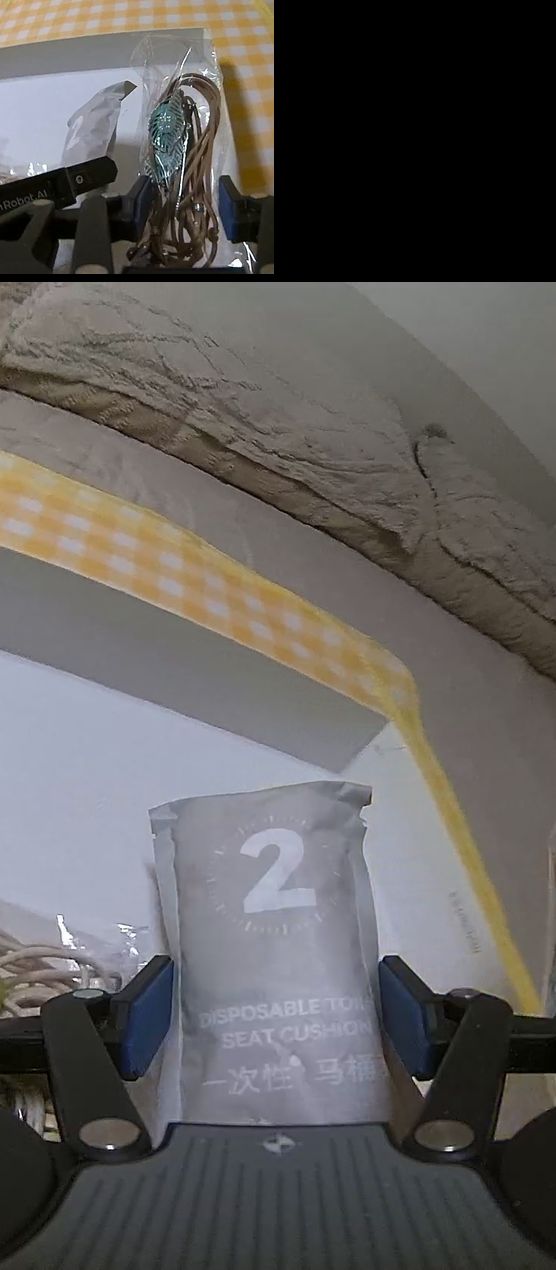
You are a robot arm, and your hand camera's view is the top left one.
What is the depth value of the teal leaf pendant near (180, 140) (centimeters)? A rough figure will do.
Close to 14 cm.

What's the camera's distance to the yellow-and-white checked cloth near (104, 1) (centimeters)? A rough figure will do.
48 cm.

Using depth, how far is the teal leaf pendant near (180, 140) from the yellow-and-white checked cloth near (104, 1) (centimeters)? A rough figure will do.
It's about 41 cm.

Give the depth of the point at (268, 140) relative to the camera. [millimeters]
Approximately 290 mm.

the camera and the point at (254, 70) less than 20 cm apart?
No

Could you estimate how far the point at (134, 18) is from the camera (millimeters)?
438 mm.

